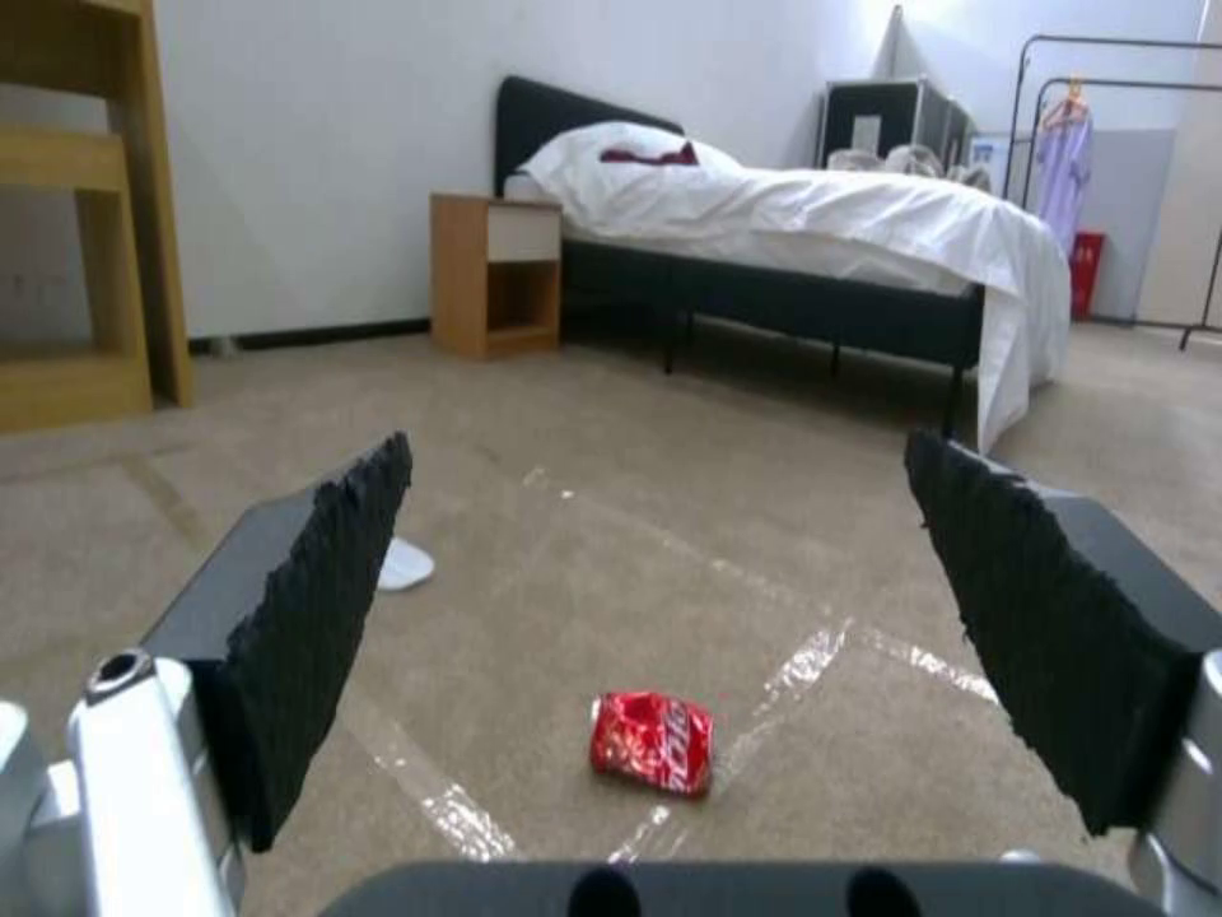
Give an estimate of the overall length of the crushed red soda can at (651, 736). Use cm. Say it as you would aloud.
Twelve centimetres
